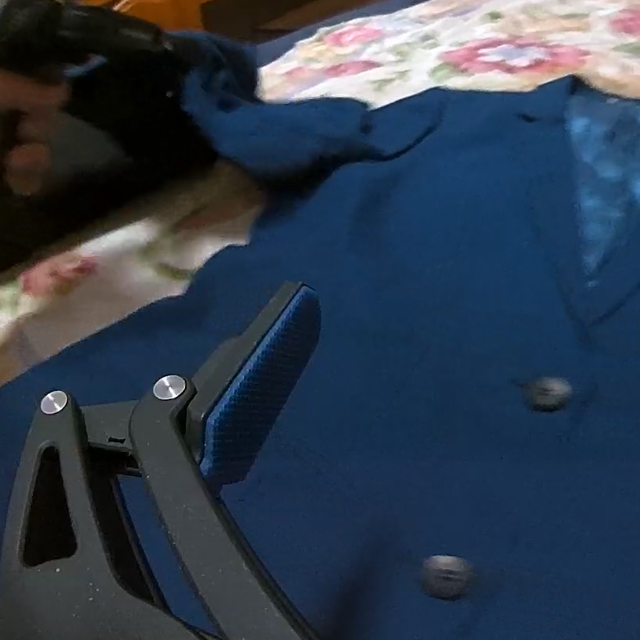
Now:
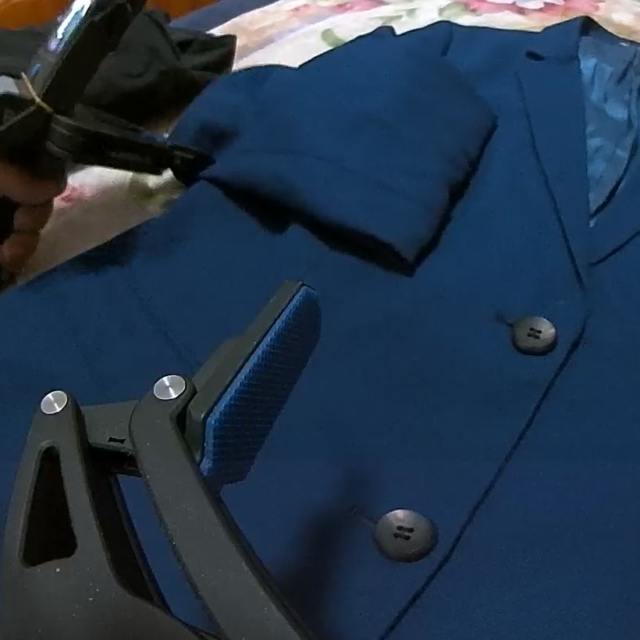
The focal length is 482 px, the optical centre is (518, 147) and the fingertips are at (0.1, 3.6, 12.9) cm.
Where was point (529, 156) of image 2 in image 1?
[525, 222]
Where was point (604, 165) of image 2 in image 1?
[599, 226]
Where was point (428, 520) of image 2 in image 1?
[469, 564]
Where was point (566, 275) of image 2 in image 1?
[569, 336]
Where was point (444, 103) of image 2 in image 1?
[441, 172]
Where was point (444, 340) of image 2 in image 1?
[463, 403]
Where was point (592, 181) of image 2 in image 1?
[589, 243]
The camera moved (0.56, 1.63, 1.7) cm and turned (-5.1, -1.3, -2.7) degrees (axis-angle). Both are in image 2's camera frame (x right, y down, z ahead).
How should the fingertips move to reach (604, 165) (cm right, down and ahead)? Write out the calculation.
Same point in image 1: (599, 226)
Lens distortion: too large to triangulate
Depth by eye ≈ 29.7 cm
Right of the camera = (x - centre x) · depth / focal length = (604 - 518) · 29.7 / 482 = 5.3 cm
Down from the camera = (y - centre y) · depth / focal length = (165 - 147) · 29.7 / 482 = 1.1 cm
Offset = (right, down, depth) - fingertips = (5.3, 1.1, 29.7) - (0.1, 3.6, 12.9) = (5.2, -2.5, 16.8) cm
Would closing now pinch that exact spot? no
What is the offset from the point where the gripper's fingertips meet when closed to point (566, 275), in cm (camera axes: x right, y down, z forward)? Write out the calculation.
Same point in image 1: (569, 336)
Lens distortion: too large to triangulate
Depth by eye ≈ 21.8 cm
Right of the camera ≈ 2.2 cm
Down from the camera ≈ 6.0 cm
Offset = (right, down, depth) - fingertips = (2.2, 6.0, 21.8) - (0.1, 3.6, 12.9) = (2.1, 2.4, 8.9) cm
Would closing now pinch that exact spot? no
